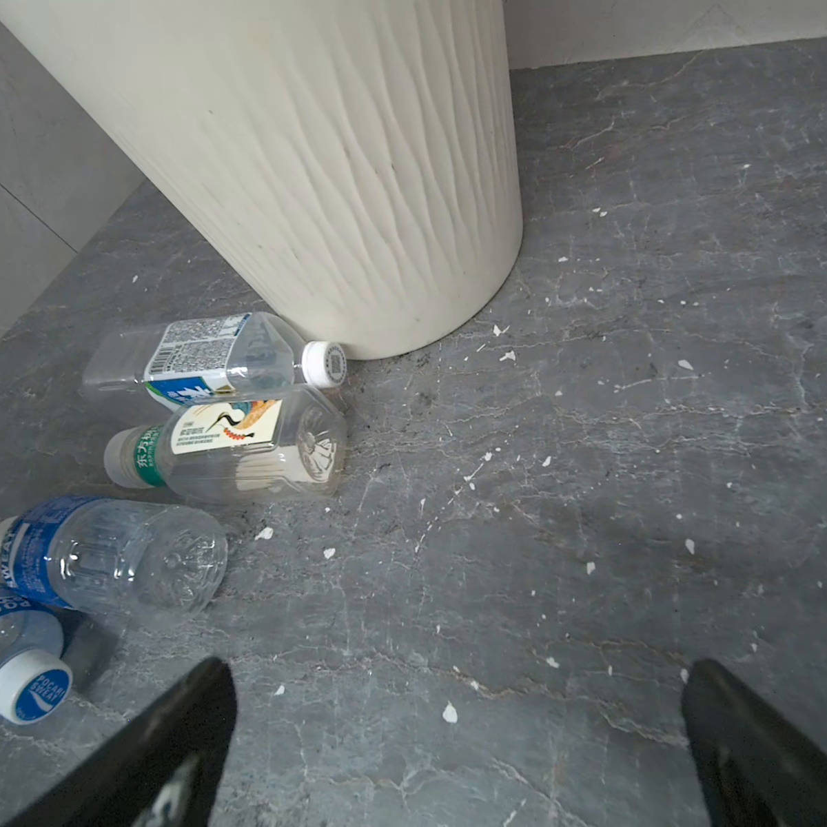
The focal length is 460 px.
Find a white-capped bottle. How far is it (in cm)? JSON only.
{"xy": [156, 369], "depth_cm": 31.8}
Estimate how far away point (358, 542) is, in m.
0.28
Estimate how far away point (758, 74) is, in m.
0.39
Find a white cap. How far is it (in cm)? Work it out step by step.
Location: (28, 687)
Endpoints: (3, 665), (54, 708)
Size in the image = √((54 - 3)² + (708 - 665)²) = 67 px
Actual size ≈ 3.5 cm
Depth = focal length × actual size / size in the image = 460 × 3.5 / 67 = 24.0 cm
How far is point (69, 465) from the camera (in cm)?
39.5
